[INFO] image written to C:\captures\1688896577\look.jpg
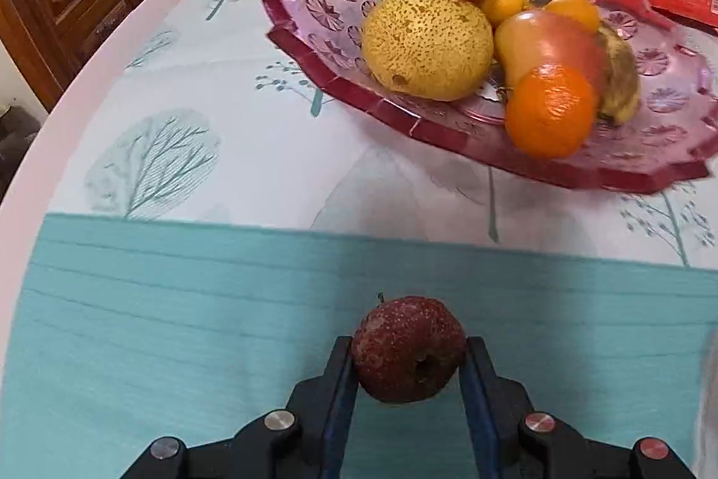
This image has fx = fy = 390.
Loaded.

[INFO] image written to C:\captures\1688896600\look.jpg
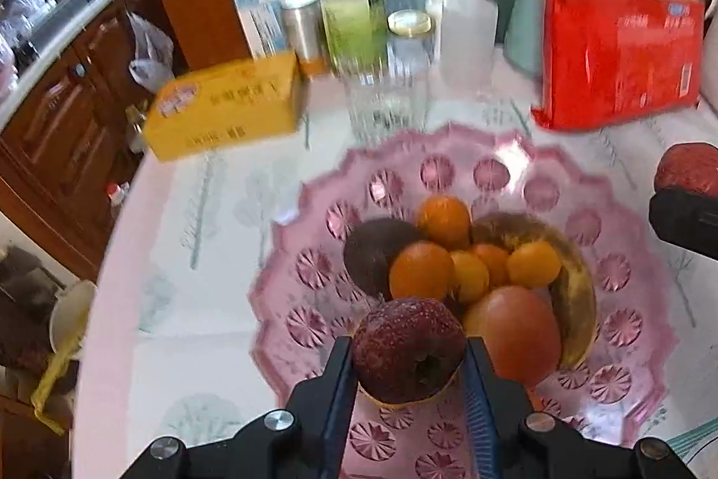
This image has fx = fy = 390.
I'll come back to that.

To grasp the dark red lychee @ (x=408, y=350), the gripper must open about 0.033 m.
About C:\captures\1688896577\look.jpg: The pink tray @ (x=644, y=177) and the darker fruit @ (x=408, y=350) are 0.103 m apart.
